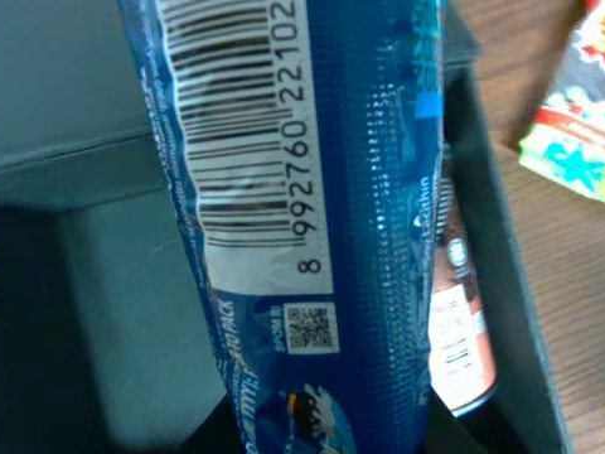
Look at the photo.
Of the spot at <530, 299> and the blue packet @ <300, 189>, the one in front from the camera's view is the blue packet @ <300, 189>.
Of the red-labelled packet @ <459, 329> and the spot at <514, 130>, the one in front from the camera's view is the red-labelled packet @ <459, 329>.
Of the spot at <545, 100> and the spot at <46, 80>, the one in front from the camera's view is the spot at <46, 80>.
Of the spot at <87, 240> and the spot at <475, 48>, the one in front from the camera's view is the spot at <475, 48>.
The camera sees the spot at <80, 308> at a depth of 210 millimeters.
